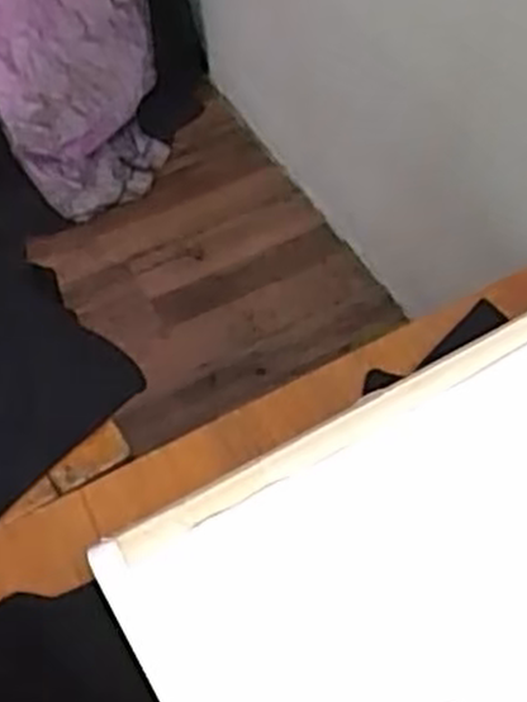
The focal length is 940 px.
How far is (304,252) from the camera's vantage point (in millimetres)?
1911

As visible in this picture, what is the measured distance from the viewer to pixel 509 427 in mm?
575

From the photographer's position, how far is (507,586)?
0.549 m

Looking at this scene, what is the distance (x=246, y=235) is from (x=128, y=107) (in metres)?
0.410

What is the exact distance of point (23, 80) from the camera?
6.560 ft

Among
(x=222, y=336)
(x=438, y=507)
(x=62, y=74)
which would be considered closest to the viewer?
(x=438, y=507)

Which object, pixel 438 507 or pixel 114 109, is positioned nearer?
pixel 438 507

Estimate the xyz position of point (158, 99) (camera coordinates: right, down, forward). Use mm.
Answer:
(-227, -543, 2120)

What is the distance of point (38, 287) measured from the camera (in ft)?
3.862

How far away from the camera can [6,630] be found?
633mm

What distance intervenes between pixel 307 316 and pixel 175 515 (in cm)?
132.7

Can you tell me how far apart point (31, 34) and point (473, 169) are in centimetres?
95.9

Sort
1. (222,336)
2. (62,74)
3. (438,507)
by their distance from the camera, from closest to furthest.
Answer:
(438,507) → (222,336) → (62,74)

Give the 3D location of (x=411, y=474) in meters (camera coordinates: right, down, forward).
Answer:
(0.089, 0.074, 0.560)

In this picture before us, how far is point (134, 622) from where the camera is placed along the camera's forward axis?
517mm

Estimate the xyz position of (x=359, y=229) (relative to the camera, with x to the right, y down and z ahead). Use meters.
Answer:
(0.225, -0.281, 2.248)

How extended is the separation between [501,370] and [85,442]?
584 mm

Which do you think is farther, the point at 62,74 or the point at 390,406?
the point at 62,74

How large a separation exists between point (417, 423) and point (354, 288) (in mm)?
1342

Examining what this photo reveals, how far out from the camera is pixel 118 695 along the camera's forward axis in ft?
1.998

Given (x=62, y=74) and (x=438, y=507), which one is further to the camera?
(x=62, y=74)

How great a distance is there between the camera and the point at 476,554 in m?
0.555

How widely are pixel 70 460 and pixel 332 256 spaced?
0.997 metres
